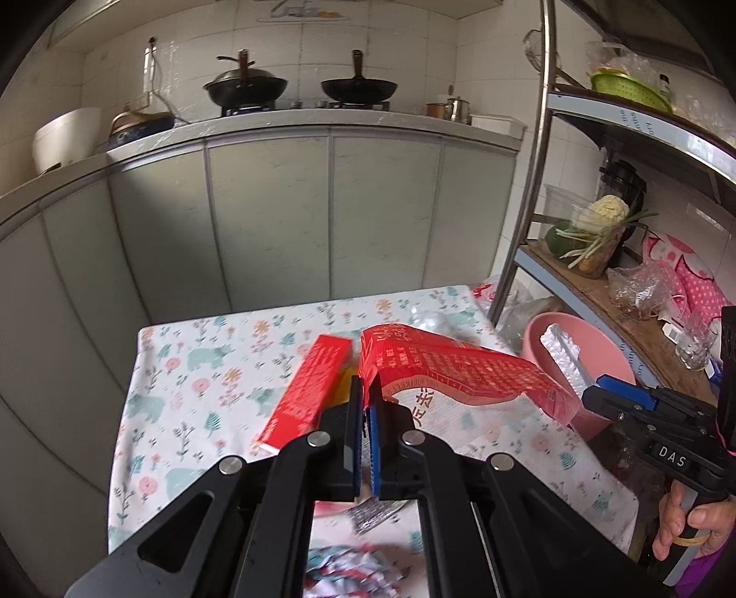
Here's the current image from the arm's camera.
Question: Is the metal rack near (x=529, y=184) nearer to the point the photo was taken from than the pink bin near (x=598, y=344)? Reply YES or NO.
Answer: NO

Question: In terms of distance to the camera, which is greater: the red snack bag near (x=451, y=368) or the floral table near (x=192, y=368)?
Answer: the floral table

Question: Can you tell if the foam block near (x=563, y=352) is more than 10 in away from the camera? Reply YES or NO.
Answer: NO

